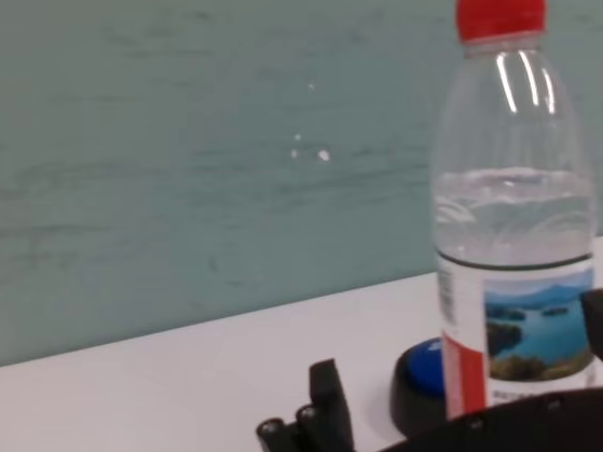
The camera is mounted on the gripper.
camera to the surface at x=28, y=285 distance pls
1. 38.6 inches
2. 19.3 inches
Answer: 2.
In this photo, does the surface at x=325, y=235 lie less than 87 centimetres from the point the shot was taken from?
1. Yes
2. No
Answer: 1.
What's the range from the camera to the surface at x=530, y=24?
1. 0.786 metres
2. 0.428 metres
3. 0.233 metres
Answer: 3.
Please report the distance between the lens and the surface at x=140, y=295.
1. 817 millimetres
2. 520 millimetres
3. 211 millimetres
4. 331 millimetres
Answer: 2.
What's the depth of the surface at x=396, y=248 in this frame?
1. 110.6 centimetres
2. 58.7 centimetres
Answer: 2.
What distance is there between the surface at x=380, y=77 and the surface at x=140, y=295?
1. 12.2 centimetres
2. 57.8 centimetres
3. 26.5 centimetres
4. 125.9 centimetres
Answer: 3.
